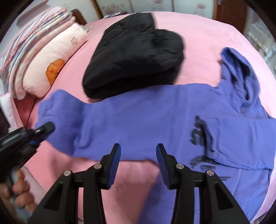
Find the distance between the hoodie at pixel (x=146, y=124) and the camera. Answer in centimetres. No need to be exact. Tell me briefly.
I'd estimate 25 centimeters.
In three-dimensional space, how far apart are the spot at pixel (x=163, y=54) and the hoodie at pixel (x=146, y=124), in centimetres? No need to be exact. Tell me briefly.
They're about 16 centimeters apart.
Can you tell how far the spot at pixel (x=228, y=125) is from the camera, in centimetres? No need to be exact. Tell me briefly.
Estimated at 20 centimeters.
